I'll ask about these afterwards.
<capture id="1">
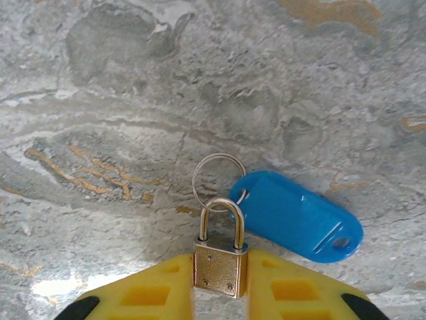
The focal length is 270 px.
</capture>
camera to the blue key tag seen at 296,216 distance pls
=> About 8.8 centimeters
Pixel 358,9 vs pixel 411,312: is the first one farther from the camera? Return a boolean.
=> False
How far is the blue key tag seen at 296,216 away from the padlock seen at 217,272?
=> About 3.1 centimeters
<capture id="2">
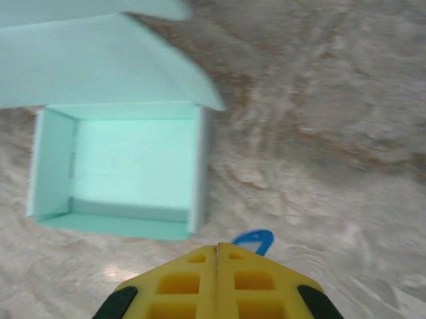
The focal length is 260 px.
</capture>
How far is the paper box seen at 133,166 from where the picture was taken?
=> About 25.6 centimeters
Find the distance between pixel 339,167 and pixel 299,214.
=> About 5.2 centimeters
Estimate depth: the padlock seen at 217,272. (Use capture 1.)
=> About 8.9 centimeters
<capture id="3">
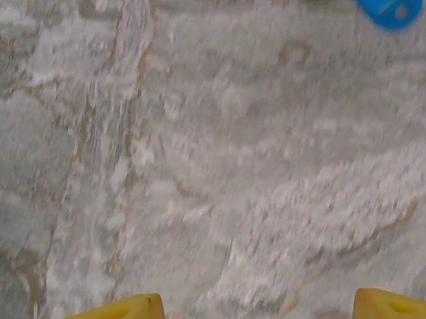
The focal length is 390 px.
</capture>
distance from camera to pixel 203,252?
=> About 18.4 centimeters
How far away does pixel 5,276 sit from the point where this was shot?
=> About 22.0 centimeters
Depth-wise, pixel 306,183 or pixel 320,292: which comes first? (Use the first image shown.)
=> Pixel 320,292
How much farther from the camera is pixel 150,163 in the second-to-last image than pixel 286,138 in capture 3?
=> 7.9 centimeters
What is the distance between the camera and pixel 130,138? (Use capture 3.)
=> About 19.9 centimeters
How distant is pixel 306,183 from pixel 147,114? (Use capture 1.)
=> About 5.5 centimeters
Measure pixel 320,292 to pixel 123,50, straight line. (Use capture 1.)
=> About 8.1 centimeters
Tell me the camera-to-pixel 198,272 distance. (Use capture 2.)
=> About 7.1 centimeters
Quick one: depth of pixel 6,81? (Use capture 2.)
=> About 17.7 centimeters
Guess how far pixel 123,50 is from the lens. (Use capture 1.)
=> About 7.7 centimeters
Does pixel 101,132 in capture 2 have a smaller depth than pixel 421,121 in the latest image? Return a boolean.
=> False
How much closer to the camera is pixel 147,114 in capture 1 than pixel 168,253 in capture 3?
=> 10.8 centimeters
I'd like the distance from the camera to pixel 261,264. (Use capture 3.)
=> About 17.5 centimeters
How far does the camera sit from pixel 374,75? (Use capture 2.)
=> About 21.6 centimeters
